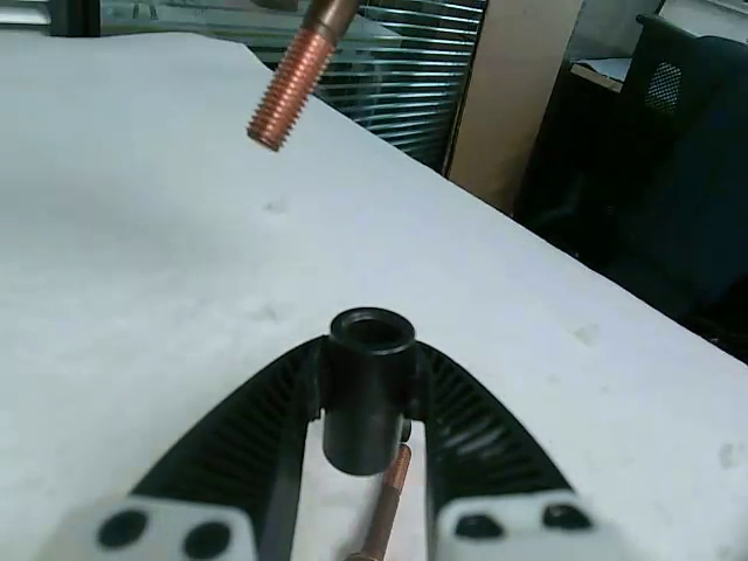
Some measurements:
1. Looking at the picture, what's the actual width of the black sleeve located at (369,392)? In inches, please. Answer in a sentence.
The real-world width of the black sleeve located at (369,392) is close to 0.9 inches.
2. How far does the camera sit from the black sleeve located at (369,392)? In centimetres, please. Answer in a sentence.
The distance between the lens and the black sleeve located at (369,392) is 12.3 centimetres.
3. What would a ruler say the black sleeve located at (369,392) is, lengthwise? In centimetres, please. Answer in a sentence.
The longest measurement of the black sleeve located at (369,392) is around 4.4 centimetres.
